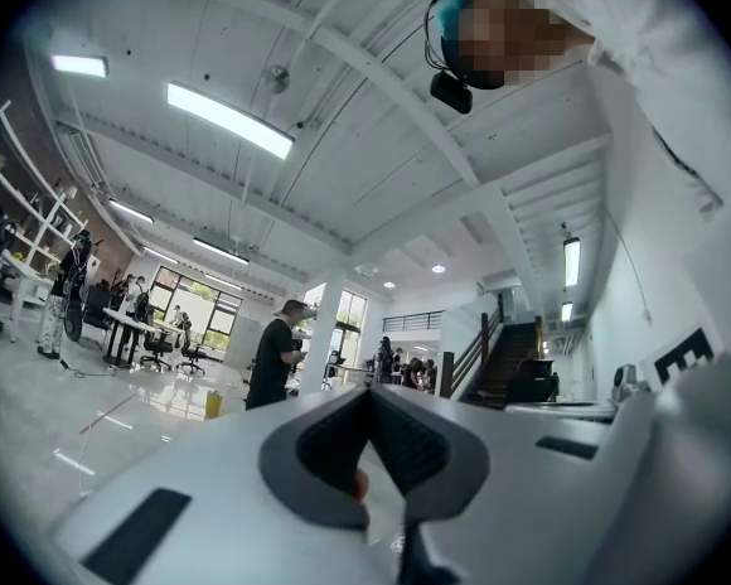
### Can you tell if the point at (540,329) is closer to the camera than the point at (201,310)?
yes

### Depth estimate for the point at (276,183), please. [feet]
~6.4 feet

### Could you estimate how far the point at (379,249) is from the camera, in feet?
~8.1 feet

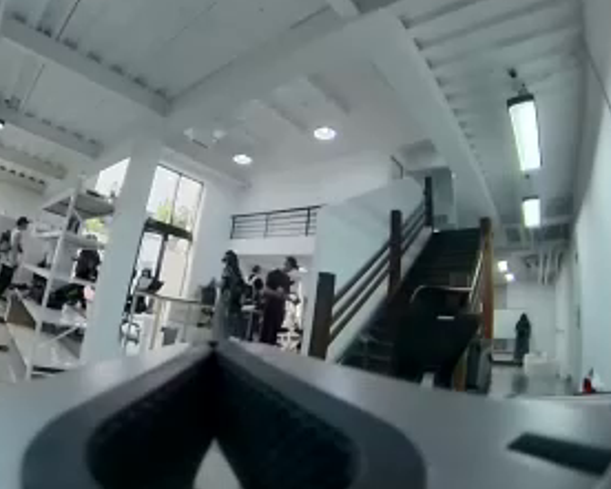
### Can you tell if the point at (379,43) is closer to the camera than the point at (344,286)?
yes

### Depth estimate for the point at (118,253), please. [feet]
~9.1 feet

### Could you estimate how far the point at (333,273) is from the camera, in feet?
~13.1 feet

